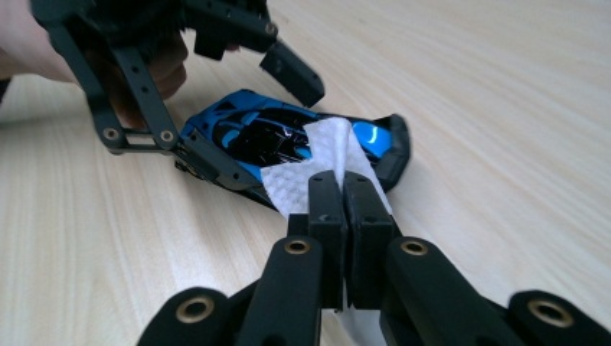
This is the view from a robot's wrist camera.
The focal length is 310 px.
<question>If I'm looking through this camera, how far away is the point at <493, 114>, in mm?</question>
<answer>Approximately 207 mm.</answer>
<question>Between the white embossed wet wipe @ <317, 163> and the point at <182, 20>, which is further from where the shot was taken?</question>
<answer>The point at <182, 20>.</answer>
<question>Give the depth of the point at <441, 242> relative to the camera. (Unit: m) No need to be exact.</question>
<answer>Approximately 0.16 m.</answer>
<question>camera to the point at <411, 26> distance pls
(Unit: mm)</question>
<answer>Approximately 294 mm.</answer>
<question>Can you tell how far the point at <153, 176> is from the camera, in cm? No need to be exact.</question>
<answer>Approximately 21 cm.</answer>
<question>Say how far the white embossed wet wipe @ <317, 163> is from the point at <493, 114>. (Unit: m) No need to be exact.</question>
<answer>Approximately 0.15 m.</answer>
